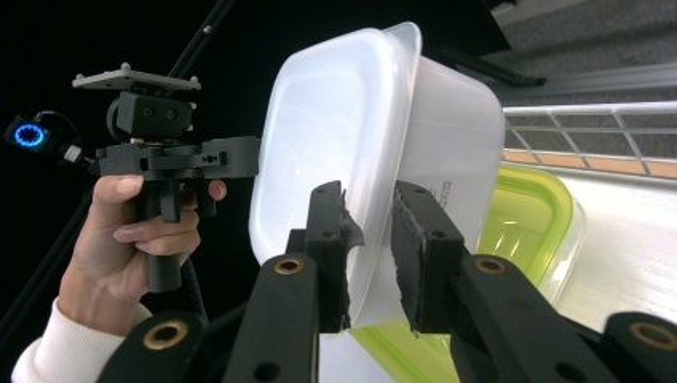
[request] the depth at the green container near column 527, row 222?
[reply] About 14.9 centimetres
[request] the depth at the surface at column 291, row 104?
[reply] About 18.5 centimetres
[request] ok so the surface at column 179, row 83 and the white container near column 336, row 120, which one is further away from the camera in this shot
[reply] The surface at column 179, row 83
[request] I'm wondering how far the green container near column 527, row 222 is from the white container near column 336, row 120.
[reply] About 9.3 centimetres
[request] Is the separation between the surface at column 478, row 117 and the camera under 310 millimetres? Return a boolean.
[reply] True
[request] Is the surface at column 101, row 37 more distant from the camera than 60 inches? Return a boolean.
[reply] False
